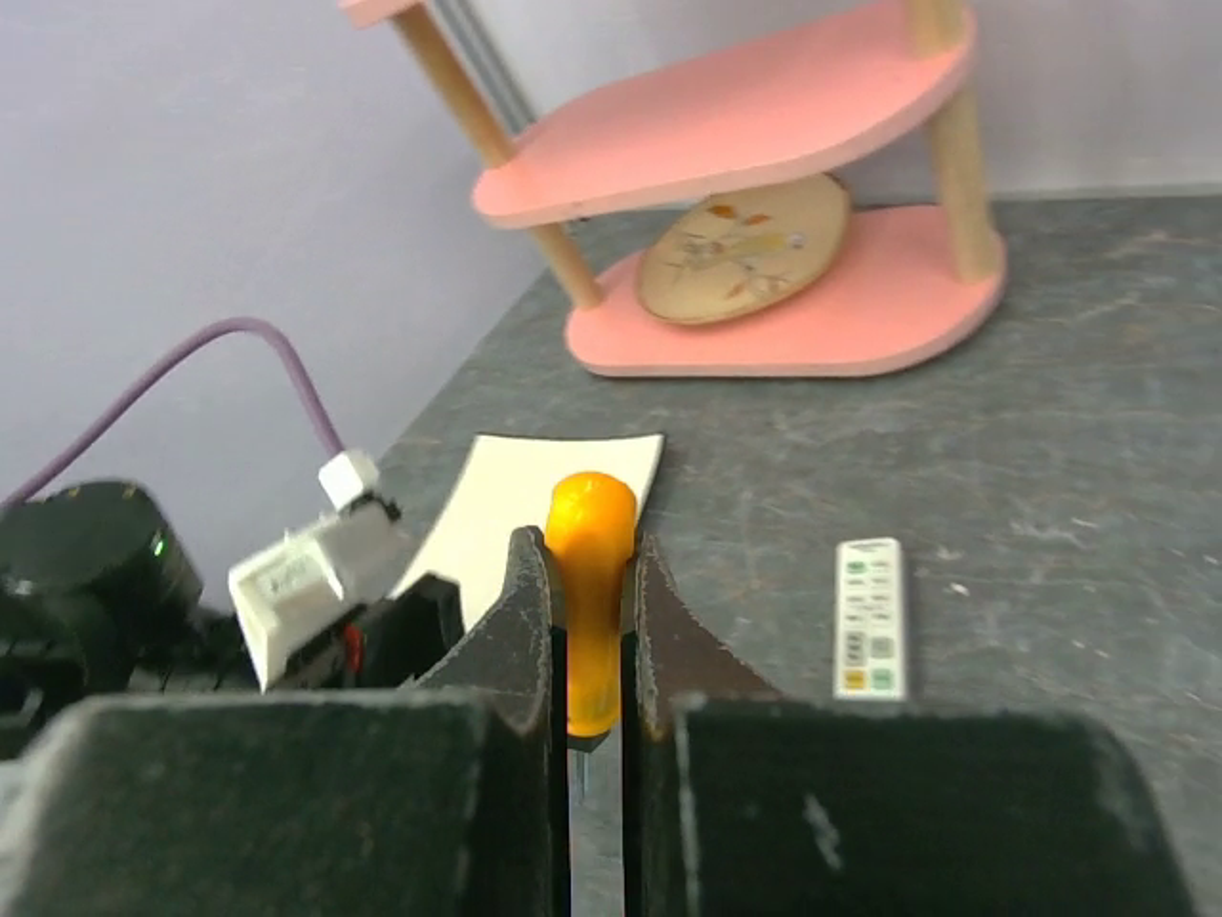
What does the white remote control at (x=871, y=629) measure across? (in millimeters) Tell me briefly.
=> Probably around 36 mm.
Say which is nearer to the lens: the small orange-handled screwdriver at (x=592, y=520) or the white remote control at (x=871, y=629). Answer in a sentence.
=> That would be the small orange-handled screwdriver.
